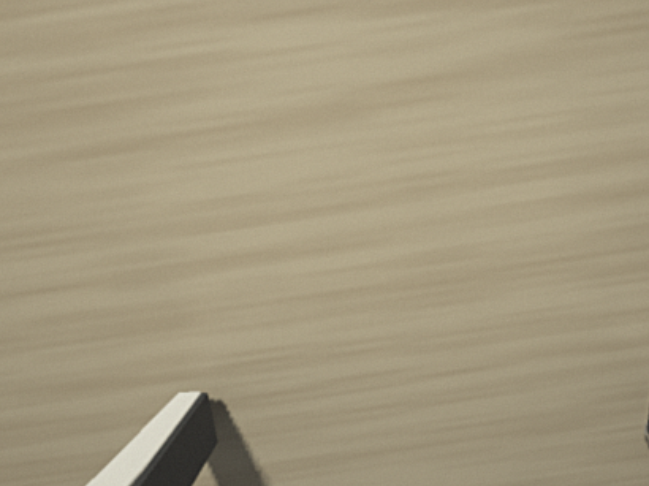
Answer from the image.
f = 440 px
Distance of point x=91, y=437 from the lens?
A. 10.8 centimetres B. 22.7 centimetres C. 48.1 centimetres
A.
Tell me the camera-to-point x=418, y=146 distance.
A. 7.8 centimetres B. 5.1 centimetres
A.
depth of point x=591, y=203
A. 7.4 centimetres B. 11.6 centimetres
A.
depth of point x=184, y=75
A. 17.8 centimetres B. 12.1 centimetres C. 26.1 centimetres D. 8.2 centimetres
D.
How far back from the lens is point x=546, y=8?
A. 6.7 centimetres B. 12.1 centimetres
A.
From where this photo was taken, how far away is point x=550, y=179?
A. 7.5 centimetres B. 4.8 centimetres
A.
